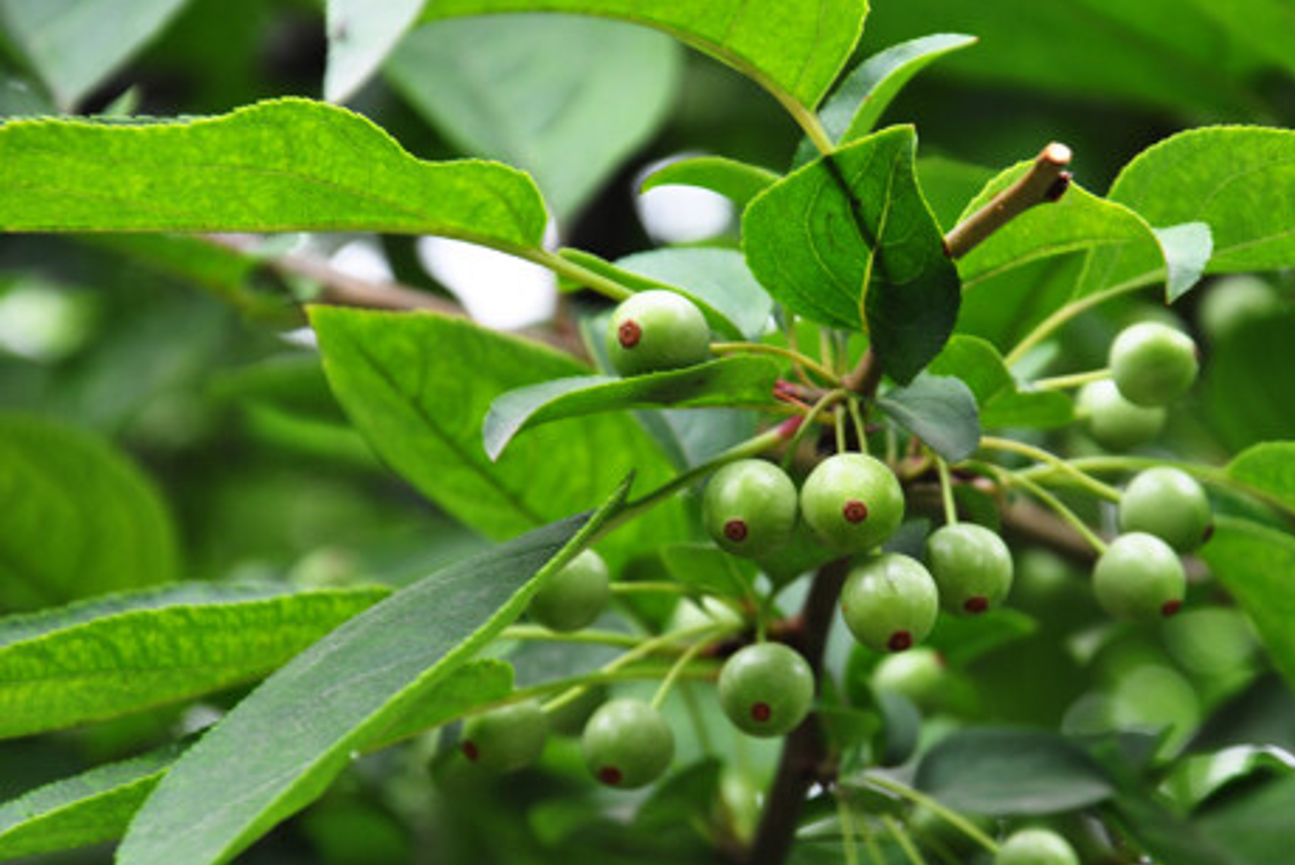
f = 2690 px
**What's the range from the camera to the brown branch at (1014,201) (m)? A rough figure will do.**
0.26 m

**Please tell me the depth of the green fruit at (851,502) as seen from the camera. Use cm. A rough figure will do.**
27 cm

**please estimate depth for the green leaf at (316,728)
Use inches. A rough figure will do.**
10 in

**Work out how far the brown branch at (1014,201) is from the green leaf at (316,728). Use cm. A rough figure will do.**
8 cm

